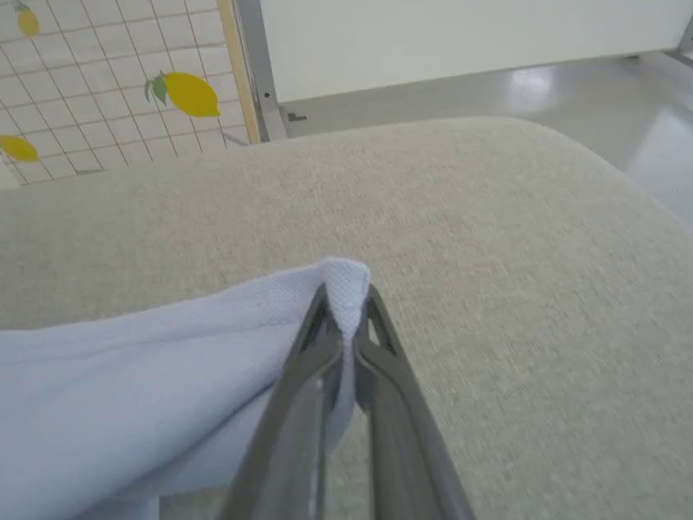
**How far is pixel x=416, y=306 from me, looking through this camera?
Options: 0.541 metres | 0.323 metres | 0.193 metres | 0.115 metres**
0.193 metres

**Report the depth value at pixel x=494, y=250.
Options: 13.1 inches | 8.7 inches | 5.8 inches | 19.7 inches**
8.7 inches

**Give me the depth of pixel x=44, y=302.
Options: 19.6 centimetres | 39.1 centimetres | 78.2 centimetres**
19.6 centimetres

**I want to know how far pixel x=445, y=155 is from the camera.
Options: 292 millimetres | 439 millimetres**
292 millimetres

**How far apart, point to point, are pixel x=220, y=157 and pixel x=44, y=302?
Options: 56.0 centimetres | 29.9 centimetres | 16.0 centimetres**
16.0 centimetres

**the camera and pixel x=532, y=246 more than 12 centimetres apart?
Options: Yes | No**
Yes

